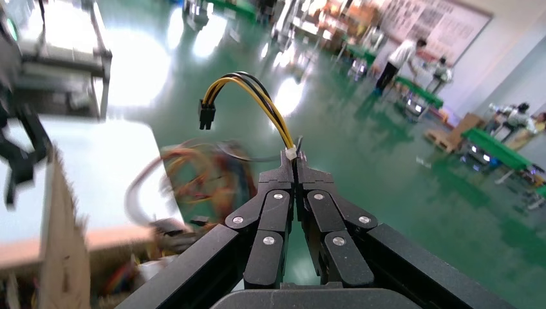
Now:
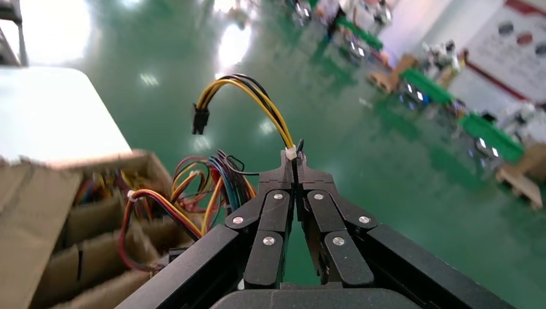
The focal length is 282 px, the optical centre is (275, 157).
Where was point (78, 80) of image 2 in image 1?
[142, 135]
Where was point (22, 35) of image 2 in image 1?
[106, 94]
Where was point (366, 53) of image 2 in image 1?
[424, 110]
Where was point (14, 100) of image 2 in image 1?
[83, 153]
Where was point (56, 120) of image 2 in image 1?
[114, 175]
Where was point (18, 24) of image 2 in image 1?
[106, 83]
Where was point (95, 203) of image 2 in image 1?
[128, 293]
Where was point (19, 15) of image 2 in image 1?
[108, 76]
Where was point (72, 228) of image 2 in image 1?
out of view
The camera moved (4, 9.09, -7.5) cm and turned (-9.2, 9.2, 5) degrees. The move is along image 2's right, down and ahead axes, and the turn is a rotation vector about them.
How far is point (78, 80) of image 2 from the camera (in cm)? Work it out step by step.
Match in image 1: (142, 135)
Lens distortion: small
With the camera's turn undone = (142, 135) rotated by (9.2, -9.2, -5) degrees = (74, 99)
Parallax in y = 99 - 80 = 19 px
Pixels from centre = 99 - 157 = -58 px
Depth = (focal length * move down - pixels from centre * move ahead) / parallax = (282 * 9.09 - (-58) * (-7.5)) / 19 = (2563.38 - 435) / 19 = 2128.38 / 19 = 112.0 cm
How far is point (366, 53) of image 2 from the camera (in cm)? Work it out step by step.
Match in image 1: (424, 110)
Lens distortion: small
With the camera's turn undone = (424, 110) rotated by (9.2, -9.2, -5) degrees = (369, 56)
Parallax in x = 369 - 366 = 3 px, too small to triangulate
Estimated depth: about 740.3 cm
